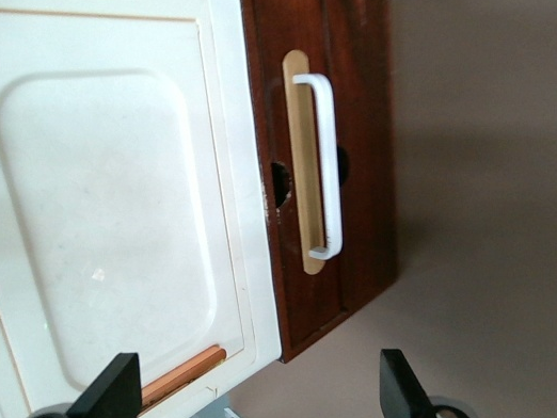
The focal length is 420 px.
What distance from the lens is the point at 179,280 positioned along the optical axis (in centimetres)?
31.5

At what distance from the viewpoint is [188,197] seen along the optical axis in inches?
12.07

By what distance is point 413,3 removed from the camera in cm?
40.9

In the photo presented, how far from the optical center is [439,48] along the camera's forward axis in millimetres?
404

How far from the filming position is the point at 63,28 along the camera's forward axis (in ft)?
0.747

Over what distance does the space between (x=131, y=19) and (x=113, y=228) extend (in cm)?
13.1

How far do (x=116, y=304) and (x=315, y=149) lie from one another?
8.24 inches

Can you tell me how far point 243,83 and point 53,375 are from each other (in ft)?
0.784

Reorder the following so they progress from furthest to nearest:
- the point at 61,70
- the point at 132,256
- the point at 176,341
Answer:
the point at 176,341, the point at 132,256, the point at 61,70

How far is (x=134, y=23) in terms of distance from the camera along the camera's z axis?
10.05 inches

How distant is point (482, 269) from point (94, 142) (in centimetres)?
39.6

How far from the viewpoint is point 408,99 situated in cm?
44.3

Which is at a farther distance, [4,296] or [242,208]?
[242,208]

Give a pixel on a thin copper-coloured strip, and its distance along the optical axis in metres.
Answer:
(184, 376), 0.324 metres

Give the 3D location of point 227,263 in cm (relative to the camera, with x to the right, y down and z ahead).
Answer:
(-4.2, 4.5, 34.3)

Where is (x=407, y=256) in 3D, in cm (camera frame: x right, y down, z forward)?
(15.8, 5.8, 50.5)

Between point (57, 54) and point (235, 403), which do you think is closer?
point (57, 54)

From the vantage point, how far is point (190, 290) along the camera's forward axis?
1.061 feet
